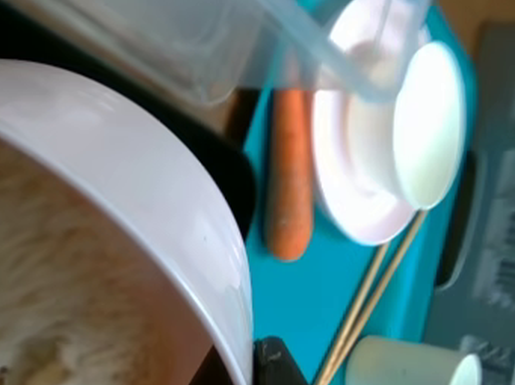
Shift the hand to face the white bowl @ (56, 115): how much over and up or down?
A. 3.1 cm to the right; 4.6 cm down B. 3.1 cm to the left; 4.6 cm up C. 3.1 cm to the left; 4.6 cm down D. 3.1 cm to the right; 4.6 cm up
B. 3.1 cm to the left; 4.6 cm up

To line the hand up with the cup @ (411, 379), how far left or right, and how far up or down?
A. 11.7 cm to the left; 21.2 cm up B. 11.7 cm to the left; 21.2 cm down C. 11.7 cm to the right; 21.2 cm up D. 11.7 cm to the right; 21.2 cm down
D. 11.7 cm to the right; 21.2 cm down

What is the depth gap between the gripper fingertips and the white bowl @ (56, 115), along the approach direction only?
0.7 cm

How far must the jaws travel forward to reach the level of the cup @ (411, 379)?
A. 12.8 cm B. 18.4 cm C. 38.0 cm D. 26.5 cm
B. 18.4 cm

